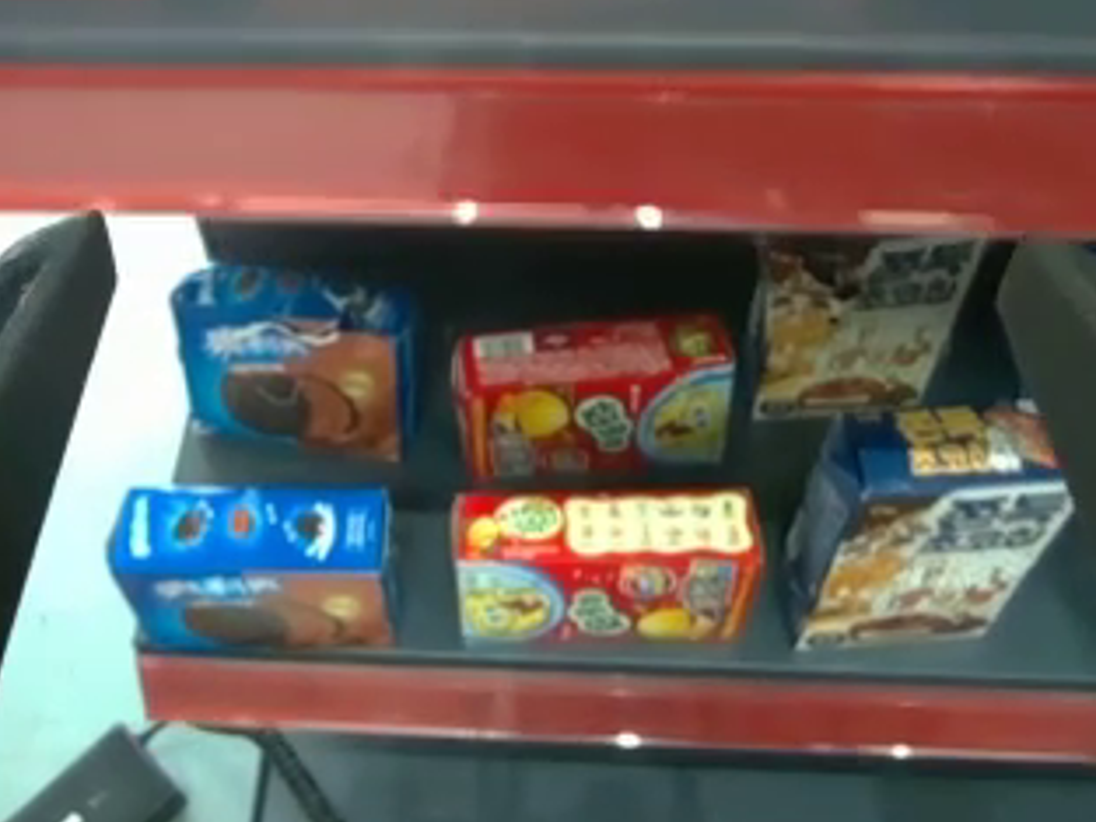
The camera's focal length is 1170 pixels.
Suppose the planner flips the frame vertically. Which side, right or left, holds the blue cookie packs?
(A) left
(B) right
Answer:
(A)
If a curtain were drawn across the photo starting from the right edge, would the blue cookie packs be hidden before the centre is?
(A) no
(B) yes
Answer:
(A)
